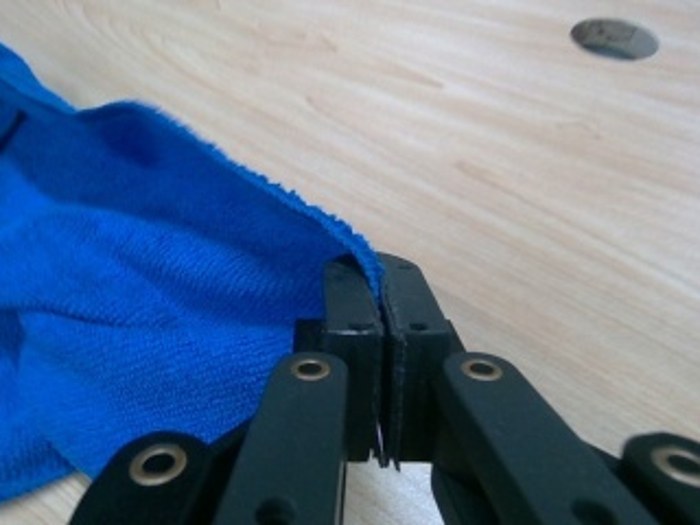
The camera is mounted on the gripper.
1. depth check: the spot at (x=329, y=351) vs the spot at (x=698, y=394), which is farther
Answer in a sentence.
Comparing the spot at (x=698, y=394) and the spot at (x=329, y=351), the more distant object is the spot at (x=698, y=394).
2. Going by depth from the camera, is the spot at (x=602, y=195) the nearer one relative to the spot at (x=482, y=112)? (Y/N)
Y
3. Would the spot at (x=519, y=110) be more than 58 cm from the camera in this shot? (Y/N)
N
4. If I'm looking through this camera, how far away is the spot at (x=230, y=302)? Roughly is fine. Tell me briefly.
The spot at (x=230, y=302) sits 14 cm from the camera.
